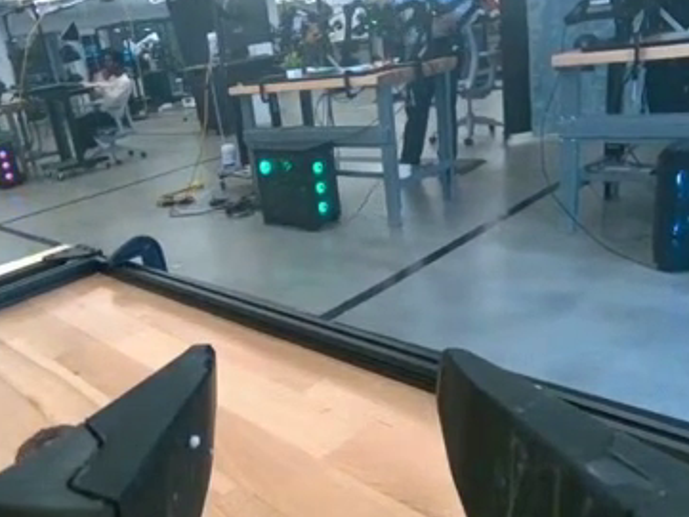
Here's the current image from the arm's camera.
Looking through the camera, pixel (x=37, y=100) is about 4.58 m away.
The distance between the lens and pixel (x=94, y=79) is 4.73 m.
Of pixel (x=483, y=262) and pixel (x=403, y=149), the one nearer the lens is pixel (x=483, y=262).
